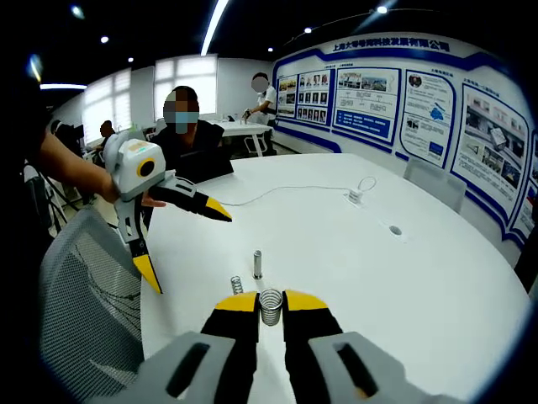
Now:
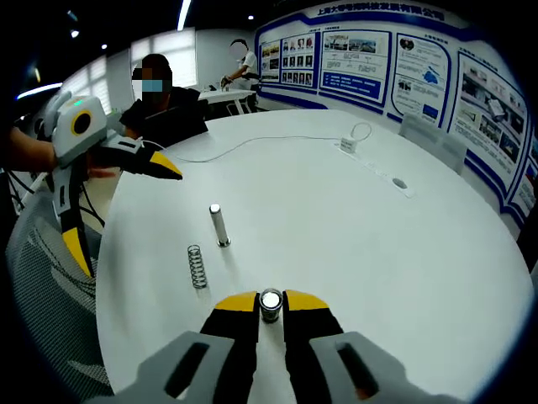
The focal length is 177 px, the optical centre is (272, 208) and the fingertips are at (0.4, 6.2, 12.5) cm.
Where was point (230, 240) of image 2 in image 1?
[262, 274]
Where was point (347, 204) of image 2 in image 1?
[350, 250]
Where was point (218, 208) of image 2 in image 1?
[260, 253]
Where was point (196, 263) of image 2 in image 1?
[238, 290]
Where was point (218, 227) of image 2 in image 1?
[256, 265]
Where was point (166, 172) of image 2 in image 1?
[218, 215]
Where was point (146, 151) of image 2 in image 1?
[201, 196]
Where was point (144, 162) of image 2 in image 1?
[200, 205]
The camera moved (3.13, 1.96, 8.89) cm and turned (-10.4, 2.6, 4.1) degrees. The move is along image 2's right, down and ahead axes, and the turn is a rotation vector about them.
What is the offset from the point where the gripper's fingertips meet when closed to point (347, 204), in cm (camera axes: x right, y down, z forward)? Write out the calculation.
Match in image 1: (350, 250)
Lens distortion: small
Without the rotation = (350, 250) rotated by (10.4, -2.6, -4.1) degrees = (340, 212)
Parallax in y = 212 - 204 = 8 px, too small to triangulate
Depth by eye ~ 27.1 cm
Right of the camera ~ 12.3 cm
Down from the camera ~ -0.7 cm
From the fingertips = (right, down, depth) - fingertips = (12.3, -0.7, 27.1) - (0.4, 6.2, 12.5) = (11.9, -6.9, 14.6) cm
If I closed now, would that point be between the fingertips? no
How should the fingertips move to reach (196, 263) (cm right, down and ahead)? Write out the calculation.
Match in image 1: (238, 290)
Lens distortion: too large to triangulate
Depth by eye ~ 17.6 cm
Right of the camera ~ -8.3 cm
Down from the camera ~ 6.1 cm
From the fingertips = (right, down, depth) - fingertips = (-8.3, 6.1, 17.6) - (0.4, 6.2, 12.5) = (-8.7, -0.1, 5.1) cm
If I closed now, would that point be between the fingertips? no
